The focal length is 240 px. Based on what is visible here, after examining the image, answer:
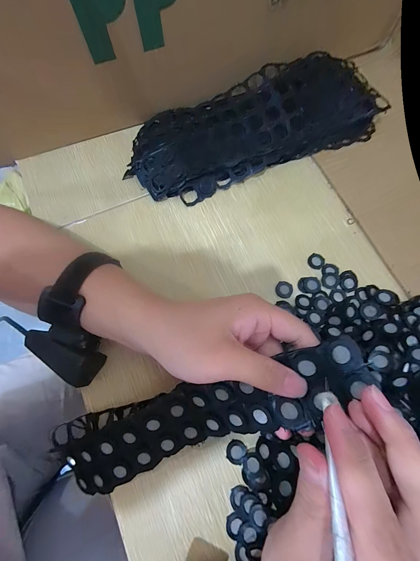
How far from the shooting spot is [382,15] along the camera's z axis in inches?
13.53

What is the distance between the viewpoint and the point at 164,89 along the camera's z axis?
14.26 inches

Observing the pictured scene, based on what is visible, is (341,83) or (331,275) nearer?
(331,275)

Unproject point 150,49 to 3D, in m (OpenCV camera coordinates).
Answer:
(-0.066, -0.255, 0.269)

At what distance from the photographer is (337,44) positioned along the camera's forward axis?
361 millimetres

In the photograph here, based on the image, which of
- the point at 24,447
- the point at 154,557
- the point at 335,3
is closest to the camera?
the point at 154,557

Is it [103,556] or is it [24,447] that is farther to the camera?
[24,447]

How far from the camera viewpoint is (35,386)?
382 mm

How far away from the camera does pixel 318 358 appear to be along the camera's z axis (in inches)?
6.48

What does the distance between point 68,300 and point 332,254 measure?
0.274 metres

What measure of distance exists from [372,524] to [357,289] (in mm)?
217

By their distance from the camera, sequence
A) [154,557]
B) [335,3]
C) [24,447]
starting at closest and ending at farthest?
[154,557]
[335,3]
[24,447]

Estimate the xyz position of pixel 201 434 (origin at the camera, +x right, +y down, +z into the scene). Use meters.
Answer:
(-0.007, 0.133, 0.211)

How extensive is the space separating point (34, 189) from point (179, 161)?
18.3cm

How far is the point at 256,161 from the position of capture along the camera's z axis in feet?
1.017

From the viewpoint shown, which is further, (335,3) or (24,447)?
(24,447)

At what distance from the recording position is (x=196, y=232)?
0.291 m

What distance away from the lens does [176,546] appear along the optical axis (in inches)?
8.07

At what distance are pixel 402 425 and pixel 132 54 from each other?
1.315ft

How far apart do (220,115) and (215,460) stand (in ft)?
1.273

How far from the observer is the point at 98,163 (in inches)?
12.60

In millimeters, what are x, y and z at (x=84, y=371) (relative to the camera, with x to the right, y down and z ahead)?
(-114, 82, 222)

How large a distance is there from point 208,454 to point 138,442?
2.52 inches
